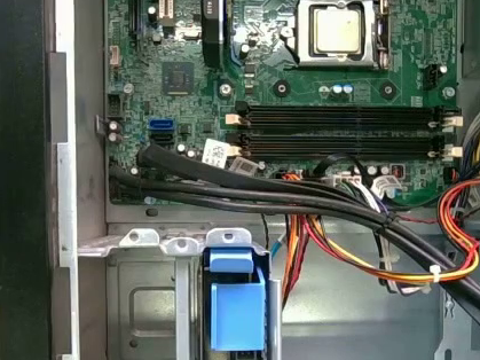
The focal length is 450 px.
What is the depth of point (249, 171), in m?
0.257
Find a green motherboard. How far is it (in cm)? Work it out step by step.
Pixel: (162, 80)
Edges: (107, 76), (455, 76)
Span in the image = 455 - 107 = 348 px
Real span ≈ 24.5 cm
Depth = focal length * real span / span in the image = 450 * 24.5 / 348 = 31.7 cm
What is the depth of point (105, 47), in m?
0.309
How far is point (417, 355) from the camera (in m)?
0.344
